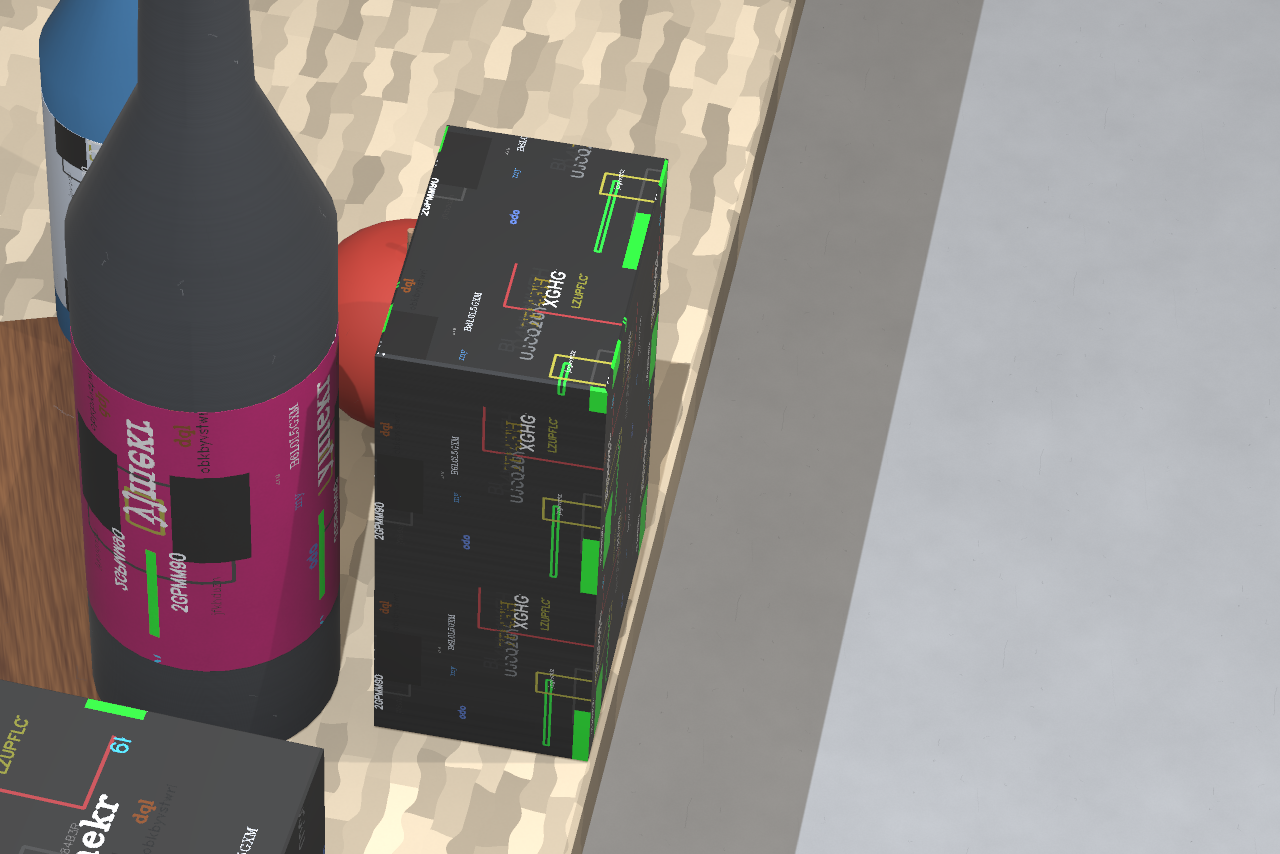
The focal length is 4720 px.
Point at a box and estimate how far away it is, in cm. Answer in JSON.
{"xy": [515, 440], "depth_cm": 133.2}
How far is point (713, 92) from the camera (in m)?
1.639
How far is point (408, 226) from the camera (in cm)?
149.7
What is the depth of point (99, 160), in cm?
129.5
